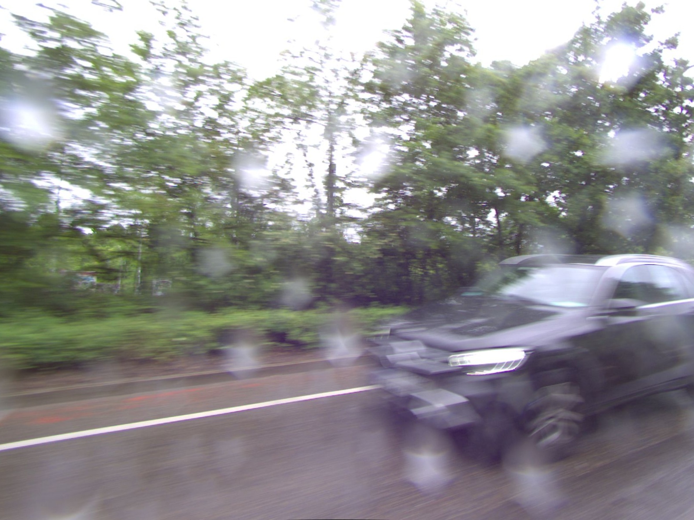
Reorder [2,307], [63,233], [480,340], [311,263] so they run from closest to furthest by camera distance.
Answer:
[480,340], [2,307], [311,263], [63,233]

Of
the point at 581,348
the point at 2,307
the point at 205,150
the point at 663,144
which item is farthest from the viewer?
the point at 663,144

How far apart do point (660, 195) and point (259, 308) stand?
1113 centimetres

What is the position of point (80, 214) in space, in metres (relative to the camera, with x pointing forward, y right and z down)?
(8.76, -5.52, -0.91)

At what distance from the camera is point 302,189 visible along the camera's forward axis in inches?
405

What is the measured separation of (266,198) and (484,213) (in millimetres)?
8238

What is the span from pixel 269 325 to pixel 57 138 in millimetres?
4140

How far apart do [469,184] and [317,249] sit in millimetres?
3206

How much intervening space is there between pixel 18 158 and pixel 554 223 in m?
10.2

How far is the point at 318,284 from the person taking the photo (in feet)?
26.9

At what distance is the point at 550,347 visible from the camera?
366 centimetres

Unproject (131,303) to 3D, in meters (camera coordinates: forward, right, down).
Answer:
(6.47, -3.29, 0.63)

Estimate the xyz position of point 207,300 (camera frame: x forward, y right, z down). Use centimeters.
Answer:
(706, -232, 66)

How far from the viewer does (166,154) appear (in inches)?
314

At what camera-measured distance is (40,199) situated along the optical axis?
5.48 m

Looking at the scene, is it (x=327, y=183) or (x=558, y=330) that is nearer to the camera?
(x=558, y=330)

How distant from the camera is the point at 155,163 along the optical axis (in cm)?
774

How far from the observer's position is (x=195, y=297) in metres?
7.00

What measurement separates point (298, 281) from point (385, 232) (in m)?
1.88

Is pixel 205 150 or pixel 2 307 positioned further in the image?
pixel 205 150

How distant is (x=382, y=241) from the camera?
826 centimetres

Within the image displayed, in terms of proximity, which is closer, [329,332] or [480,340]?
[480,340]

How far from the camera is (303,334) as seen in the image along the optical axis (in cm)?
641
